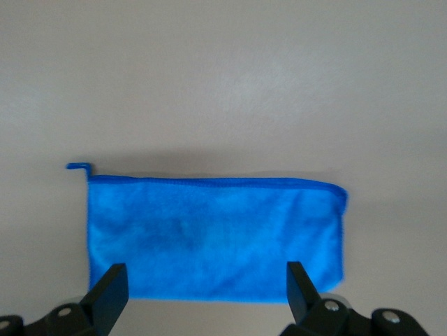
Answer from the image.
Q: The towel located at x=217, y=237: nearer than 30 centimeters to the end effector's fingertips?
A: yes
